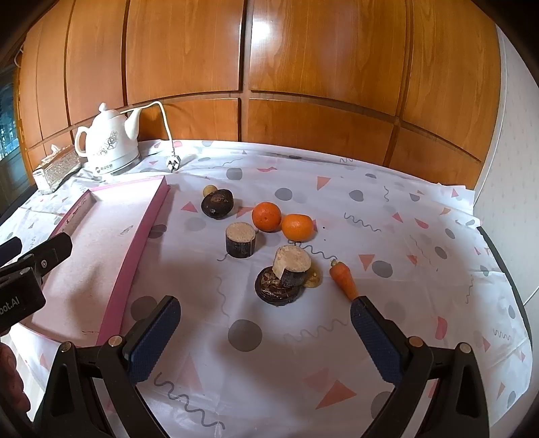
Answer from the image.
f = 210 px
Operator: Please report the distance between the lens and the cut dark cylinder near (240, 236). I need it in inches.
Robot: The z-distance from the camera to the cut dark cylinder near (240, 236) is 9.2 in.
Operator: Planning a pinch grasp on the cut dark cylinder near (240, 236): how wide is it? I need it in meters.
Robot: Width-wise, the cut dark cylinder near (240, 236) comes in at 0.033 m.
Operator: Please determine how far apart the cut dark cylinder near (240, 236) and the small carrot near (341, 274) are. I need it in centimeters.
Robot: Straight-line distance, the cut dark cylinder near (240, 236) to the small carrot near (341, 274): 12.1 cm.
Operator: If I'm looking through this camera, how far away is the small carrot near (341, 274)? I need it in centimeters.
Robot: The small carrot near (341, 274) appears at a camera distance of 21.3 cm.
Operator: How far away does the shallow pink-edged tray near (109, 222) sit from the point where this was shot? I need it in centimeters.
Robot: The distance from the camera to the shallow pink-edged tray near (109, 222) is 26.4 cm.
